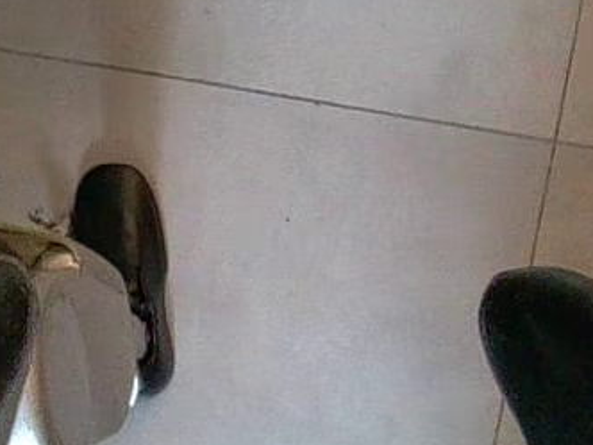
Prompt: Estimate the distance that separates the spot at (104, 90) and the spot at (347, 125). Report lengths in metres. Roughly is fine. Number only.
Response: 0.20

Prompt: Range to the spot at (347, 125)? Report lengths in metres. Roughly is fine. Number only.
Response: 0.60

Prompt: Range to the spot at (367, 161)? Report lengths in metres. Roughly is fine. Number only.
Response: 0.61

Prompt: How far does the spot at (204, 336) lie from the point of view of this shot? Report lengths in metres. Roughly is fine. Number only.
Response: 0.61

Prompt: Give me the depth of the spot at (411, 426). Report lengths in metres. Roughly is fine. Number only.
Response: 0.64

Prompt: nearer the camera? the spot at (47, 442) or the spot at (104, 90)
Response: spot at (47, 442)

